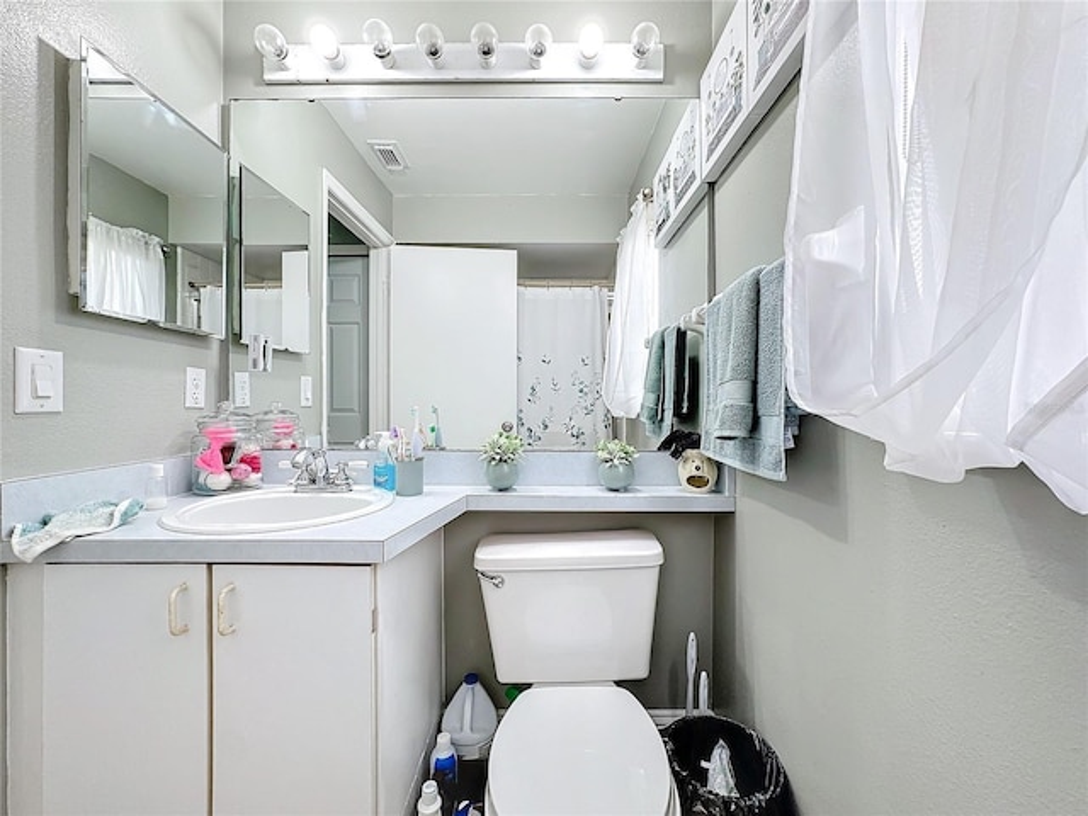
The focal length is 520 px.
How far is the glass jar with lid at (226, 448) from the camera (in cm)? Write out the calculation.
Edge pixels: (225, 402), (225, 492)
Actual size ≈ 25.0 cm
Size in pixels = 492 - 402 = 90 px
Distance from the camera = focal length · actual size / size in pixels = 520 · 25.0 / 90 = 144.4 cm
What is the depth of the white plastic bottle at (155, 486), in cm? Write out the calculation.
Edge pixels: (156, 462), (156, 509)
Actual size ≈ 11.0 cm
Size in pixels = 509 - 462 = 47 px
Distance from the camera = focal length · actual size / size in pixels = 520 · 11.0 / 47 = 121.7 cm
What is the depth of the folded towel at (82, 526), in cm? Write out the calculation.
Edge pixels: (10, 546), (143, 504)
Actual size ≈ 25.6 cm
Size in pixels = √((143 - 10)² + (546 - 504)²) = 139 px
Distance from the camera = focal length · actual size / size in pixels = 520 · 25.6 / 139 = 95.8 cm
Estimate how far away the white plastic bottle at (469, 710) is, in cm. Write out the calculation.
Edge pixels: (483, 685), (457, 753)
Actual size ≈ 20.5 cm
Size in pixels = √((483 - 457)² + (753 - 685)²) = 73 px
Distance from the camera = focal length · actual size / size in pixels = 520 · 20.5 / 73 = 146.0 cm
